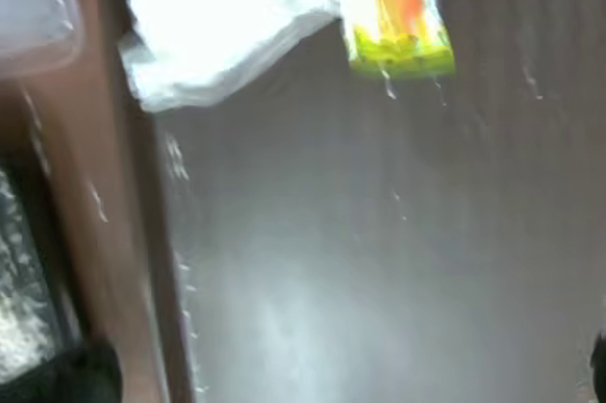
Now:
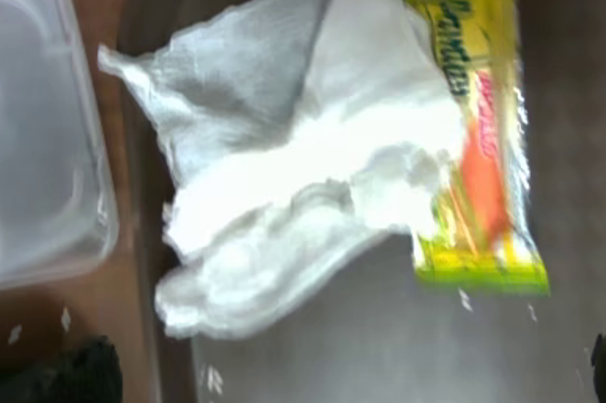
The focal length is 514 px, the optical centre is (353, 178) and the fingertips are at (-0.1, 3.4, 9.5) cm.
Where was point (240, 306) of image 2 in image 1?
[208, 80]
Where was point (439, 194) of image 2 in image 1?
out of view
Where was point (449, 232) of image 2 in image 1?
[376, 22]
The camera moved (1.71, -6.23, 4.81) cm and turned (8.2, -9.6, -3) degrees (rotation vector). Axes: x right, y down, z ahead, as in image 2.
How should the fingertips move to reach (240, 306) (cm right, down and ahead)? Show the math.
Match in image 1: (208, 80)
Lens distortion: small
With the camera's turn undone = (208, 80) rotated by (-8.2, 9.6, 3) degrees = (302, 152)
Parallax in y = 152 − 306 = -154 px
Pixels from centre = 152 − 178 = -26 px
Depth = (focal length × move down − pixels from centre × move ahead) ÷ parallax = (514 × (-6.23) − (-26) × 4.81) ÷ (-154) = (-3202.22 − (-125.06)) ÷ (-154) = -3077.16 ÷ (-154) = 20.0 cm
Right of the camera = (x − centre x) × depth ÷ focal length = (240 − 353) × 20.0 ÷ 514 = -4.4 cm
Down from the camera = (y − centre y) × depth ÷ focal length = (306 − 178) × 20.0 ÷ 514 = 5.0 cm
From the fingertips = (right, down, depth) − fingertips = (-4.4, 5.0, 20.0) − (-0.1, 3.4, 9.5) = (-4.3, 1.6, 10.5) cm
Would closing now pinch that exact spot? no
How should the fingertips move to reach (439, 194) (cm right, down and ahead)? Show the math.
Match in image 1: out of view, so can't triangulate
Depth ≈ 19.7 cm
Right of the camera = (x − centre x) × depth ÷ focal length = (439 − 353) × 19.7 ÷ 514 = 3.3 cm
Down from the camera = (y − centre y) × depth ÷ focal length = (194 − 178) × 19.7 ÷ 514 = 0.6 cm
From the fingertips = (right, down, depth) − fingertips = (3.3, 0.6, 19.7) − (-0.1, 3.4, 9.5) = (3.4, -2.8, 10.2) cm
Would closing now pinch that exact spot? no
